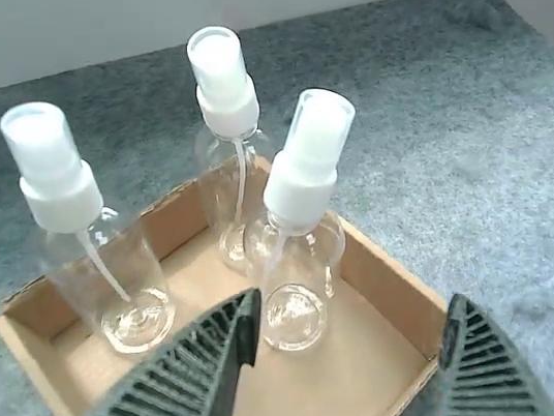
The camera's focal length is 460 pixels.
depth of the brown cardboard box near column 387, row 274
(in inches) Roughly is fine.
Roughly 9 in
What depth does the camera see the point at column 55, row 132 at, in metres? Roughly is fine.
Roughly 0.14 m
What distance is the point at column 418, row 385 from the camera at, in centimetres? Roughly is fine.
Roughly 20 cm
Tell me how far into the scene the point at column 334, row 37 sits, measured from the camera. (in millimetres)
Roughly 413 mm
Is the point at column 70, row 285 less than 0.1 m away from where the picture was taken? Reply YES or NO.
NO
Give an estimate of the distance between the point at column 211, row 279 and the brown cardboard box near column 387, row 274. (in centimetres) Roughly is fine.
Roughly 10 cm
